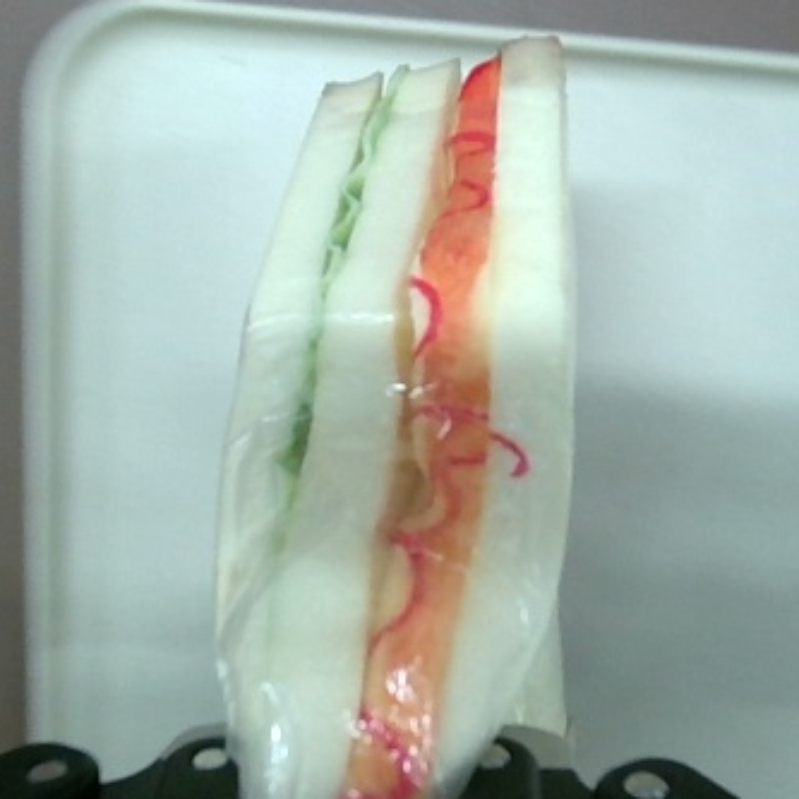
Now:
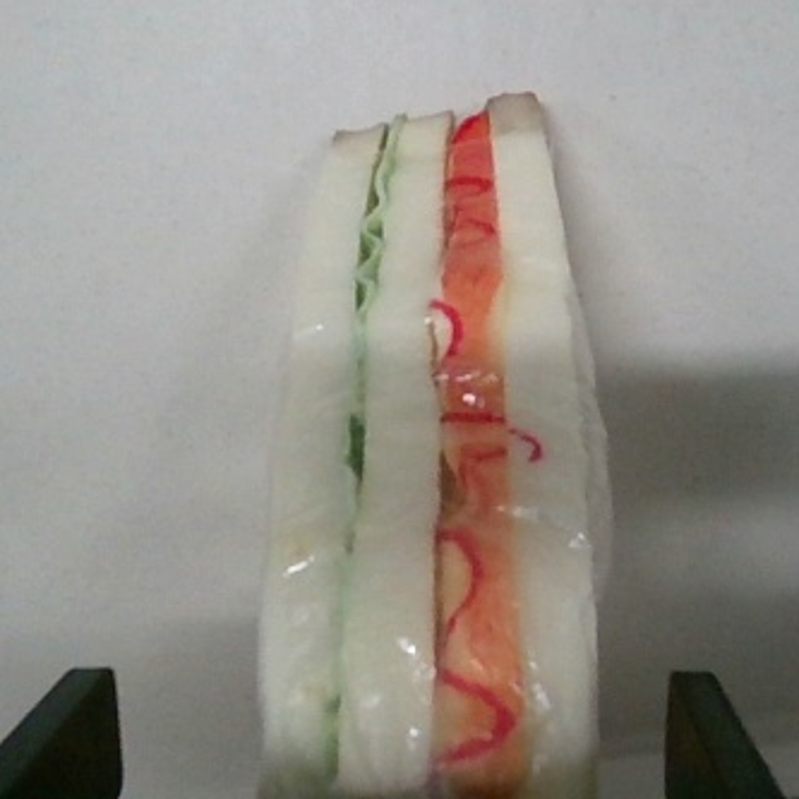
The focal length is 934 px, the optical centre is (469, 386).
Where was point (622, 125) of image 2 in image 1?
[759, 265]
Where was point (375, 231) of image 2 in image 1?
moved
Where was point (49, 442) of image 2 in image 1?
hidden
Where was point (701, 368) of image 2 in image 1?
[785, 442]
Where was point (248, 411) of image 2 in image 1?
hidden
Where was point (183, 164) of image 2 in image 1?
hidden
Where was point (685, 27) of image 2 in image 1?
out of view
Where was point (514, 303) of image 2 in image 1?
moved
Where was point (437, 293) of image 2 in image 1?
moved
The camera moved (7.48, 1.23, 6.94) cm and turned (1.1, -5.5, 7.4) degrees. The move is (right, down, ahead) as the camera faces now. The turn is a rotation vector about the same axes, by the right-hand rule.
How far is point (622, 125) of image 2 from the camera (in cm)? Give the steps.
Same point in image 1: (759, 265)
Lens distortion: small
With the camera's turn undone = (759, 265) rotated by (-1.1, 5.5, -7.4) degrees = (842, 236)
Parallax in x = 842 - 622 = 220 px
Pixels from centre = 842 - 469 = 373 px
Depth = (focal length * move right - pixels from centre * move ahead) / parallax = (934 * 7.48 - 373 * 6.94) / 220 = (6986.32 - 2588.62) / 220 = 4397.7 / 220 = 20.0 cm
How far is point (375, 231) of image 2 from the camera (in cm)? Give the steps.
Same point in image 1: it moved, so can't triangulate
Depth by eye ~ 17.1 cm
